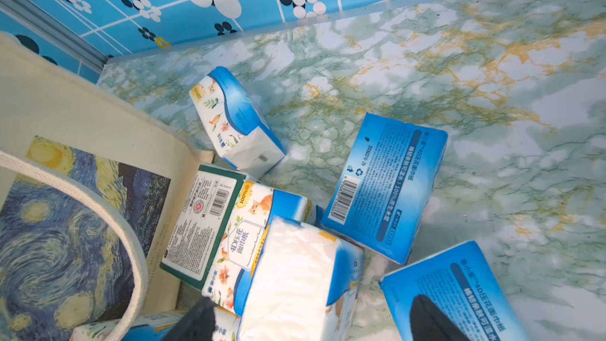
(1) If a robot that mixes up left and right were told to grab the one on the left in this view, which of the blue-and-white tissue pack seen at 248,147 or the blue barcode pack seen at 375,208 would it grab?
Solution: The blue barcode pack
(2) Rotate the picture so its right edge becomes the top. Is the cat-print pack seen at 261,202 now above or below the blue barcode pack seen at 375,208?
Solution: Below
